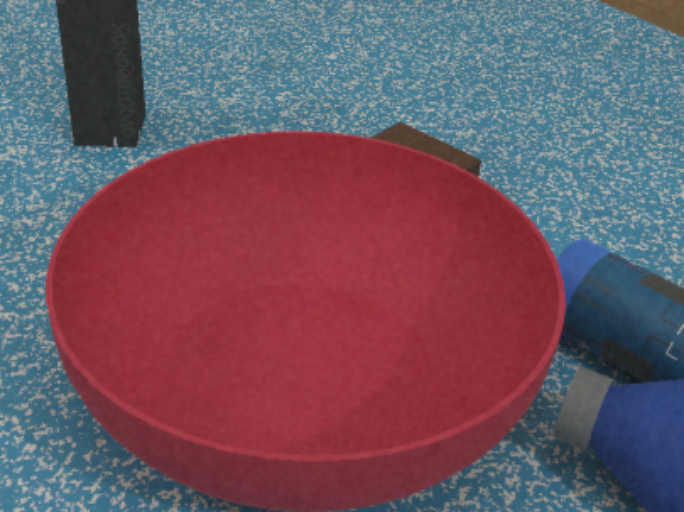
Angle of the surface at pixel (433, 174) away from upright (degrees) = 3
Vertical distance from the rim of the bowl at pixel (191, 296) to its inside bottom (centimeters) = 6.4
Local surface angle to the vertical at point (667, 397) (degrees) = 61
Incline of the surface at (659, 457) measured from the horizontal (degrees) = 63
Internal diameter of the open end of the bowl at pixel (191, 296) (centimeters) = 20.3
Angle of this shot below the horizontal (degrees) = 38
